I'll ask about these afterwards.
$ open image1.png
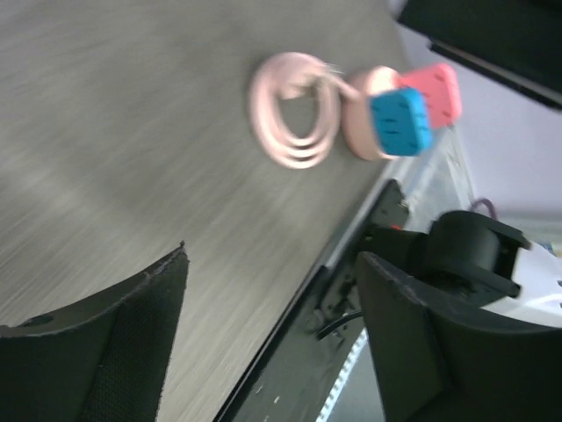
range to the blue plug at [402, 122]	34.4cm.
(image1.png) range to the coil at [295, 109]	32.0cm.
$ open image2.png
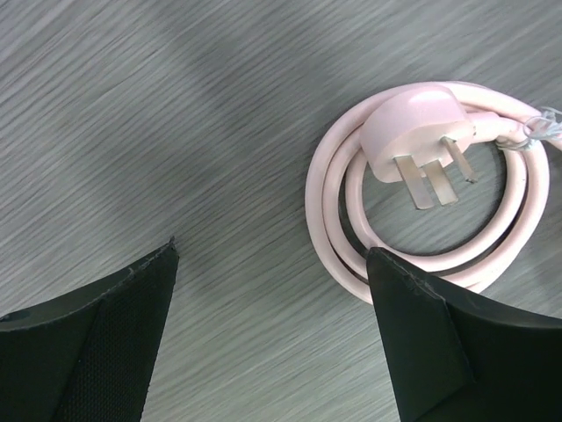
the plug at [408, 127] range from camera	11.0cm.
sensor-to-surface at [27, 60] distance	12.9cm.
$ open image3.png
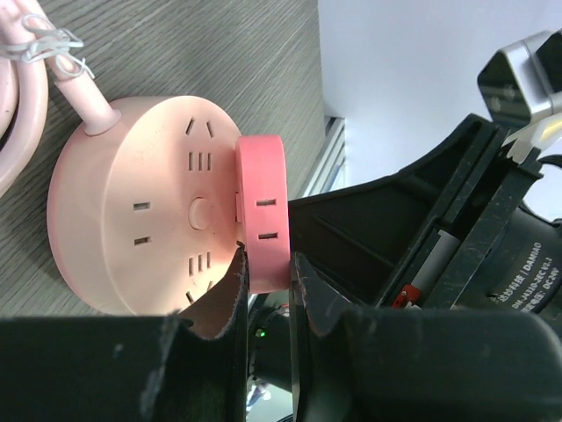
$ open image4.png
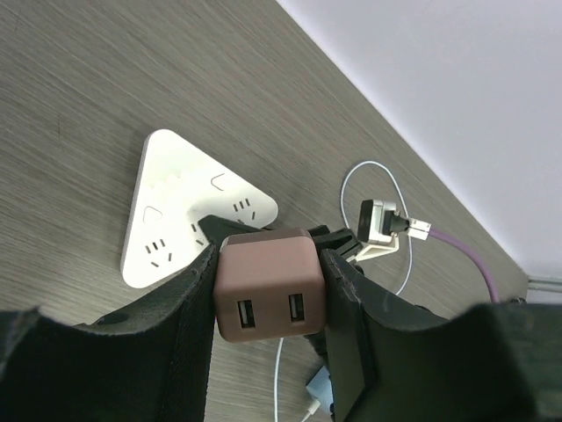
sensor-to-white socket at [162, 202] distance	29.4cm.
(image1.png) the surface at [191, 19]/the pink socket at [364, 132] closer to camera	The surface at [191, 19].
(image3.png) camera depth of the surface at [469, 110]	40.9cm.
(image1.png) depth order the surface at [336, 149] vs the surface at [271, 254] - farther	The surface at [336, 149].
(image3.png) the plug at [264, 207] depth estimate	12.6cm.
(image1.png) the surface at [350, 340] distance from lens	39.9cm.
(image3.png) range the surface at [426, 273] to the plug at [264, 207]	8.1cm.
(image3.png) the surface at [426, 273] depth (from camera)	15.2cm.
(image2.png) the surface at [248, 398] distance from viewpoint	17.3cm.
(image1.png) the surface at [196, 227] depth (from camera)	25.8cm.
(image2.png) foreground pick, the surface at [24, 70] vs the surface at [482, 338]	The surface at [482, 338].
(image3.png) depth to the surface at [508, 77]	16.7cm.
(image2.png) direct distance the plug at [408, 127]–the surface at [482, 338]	6.7cm.
